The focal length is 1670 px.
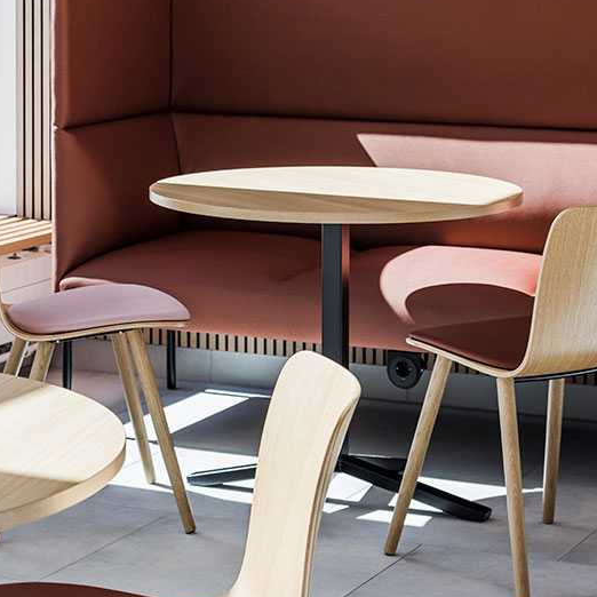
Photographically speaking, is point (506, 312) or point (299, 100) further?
point (299, 100)

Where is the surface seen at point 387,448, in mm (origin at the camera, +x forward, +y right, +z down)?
(5224, 275, 466)

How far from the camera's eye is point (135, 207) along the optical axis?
5631 mm

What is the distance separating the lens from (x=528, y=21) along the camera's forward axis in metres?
5.41

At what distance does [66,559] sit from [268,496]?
2.03 m

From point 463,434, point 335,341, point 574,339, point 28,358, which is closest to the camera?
point 574,339

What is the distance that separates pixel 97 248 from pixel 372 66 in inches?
44.4

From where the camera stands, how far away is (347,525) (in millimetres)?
4430

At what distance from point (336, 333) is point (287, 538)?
97.1 inches

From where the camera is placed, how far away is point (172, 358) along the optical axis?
6014 mm

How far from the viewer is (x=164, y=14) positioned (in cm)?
584

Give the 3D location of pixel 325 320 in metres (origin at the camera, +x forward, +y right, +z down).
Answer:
(4.58, 0.07, 0.06)

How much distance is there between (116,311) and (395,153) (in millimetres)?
1568

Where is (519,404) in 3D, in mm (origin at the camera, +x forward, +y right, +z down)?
(5664, 744, 355)

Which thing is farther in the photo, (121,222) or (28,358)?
(28,358)

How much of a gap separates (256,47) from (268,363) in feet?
3.69

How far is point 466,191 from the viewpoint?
176 inches

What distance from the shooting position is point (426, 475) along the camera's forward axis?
16.2ft

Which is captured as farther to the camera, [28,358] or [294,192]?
[28,358]

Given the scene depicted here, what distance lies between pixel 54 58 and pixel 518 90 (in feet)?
4.98

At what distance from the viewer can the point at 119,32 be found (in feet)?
18.2

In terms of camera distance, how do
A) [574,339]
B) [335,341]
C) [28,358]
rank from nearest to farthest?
[574,339] < [335,341] < [28,358]

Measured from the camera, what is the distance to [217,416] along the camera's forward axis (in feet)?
18.5
